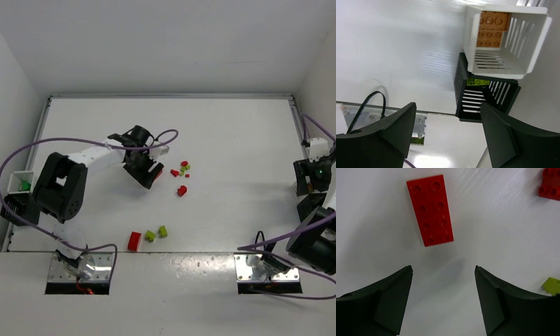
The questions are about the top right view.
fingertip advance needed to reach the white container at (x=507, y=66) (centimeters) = 7.6
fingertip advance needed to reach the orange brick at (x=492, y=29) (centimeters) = 15.0
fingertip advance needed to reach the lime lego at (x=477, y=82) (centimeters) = 11.0
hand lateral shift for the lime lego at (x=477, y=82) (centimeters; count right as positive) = 6.0
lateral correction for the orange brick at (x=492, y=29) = right
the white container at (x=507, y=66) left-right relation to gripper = right
